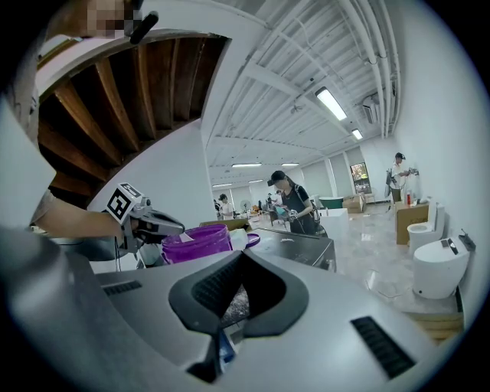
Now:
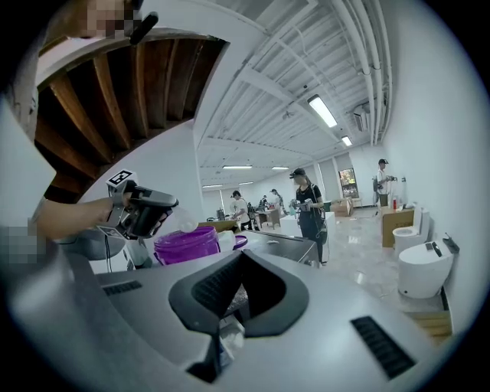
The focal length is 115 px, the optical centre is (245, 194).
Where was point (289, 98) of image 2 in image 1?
[296, 92]
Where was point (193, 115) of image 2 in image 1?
[200, 114]
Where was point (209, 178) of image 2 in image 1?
[219, 177]
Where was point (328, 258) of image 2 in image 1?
[341, 256]
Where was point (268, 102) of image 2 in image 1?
[275, 97]
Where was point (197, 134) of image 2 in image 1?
[204, 133]
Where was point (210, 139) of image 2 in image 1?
[218, 138]
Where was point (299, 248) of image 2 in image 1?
[315, 246]
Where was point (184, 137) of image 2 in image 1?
[192, 137]
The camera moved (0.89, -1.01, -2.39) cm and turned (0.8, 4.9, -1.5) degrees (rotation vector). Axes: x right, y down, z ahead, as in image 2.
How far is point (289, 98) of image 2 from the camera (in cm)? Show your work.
Match in image 1: (296, 92)
Lens distortion: too large to triangulate
Estimated depth ≈ 136.5 cm
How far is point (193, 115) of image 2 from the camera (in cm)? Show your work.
Match in image 1: (200, 114)
Lens distortion: too large to triangulate
Estimated depth ≈ 155.6 cm
